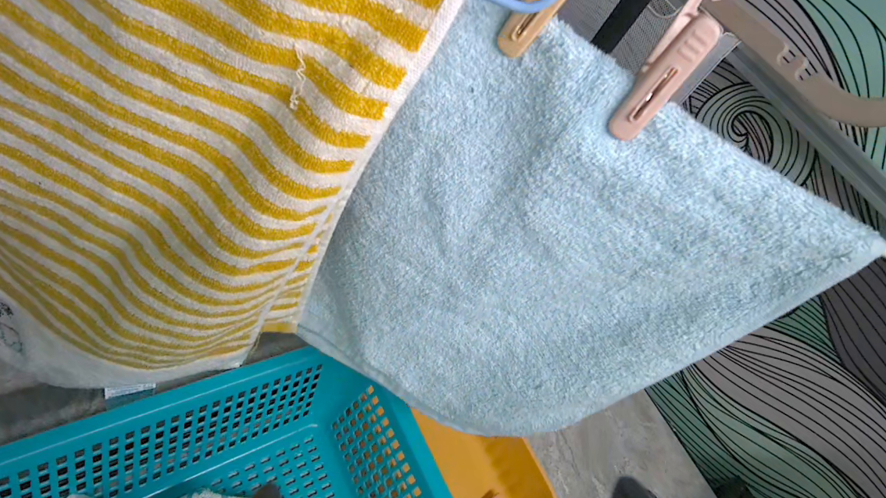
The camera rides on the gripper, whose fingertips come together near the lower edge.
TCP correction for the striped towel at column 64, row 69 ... Left: 16.1 cm, up: 3.4 cm.
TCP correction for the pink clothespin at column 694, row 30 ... Right: 10.5 cm, up: 4.7 cm.
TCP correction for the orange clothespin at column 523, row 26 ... Right: 3.4 cm, up: 4.5 cm.
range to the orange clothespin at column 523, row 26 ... 23.8 cm.
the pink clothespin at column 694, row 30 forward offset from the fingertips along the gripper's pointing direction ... 16.7 cm.
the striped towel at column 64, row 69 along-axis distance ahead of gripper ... 15.7 cm.
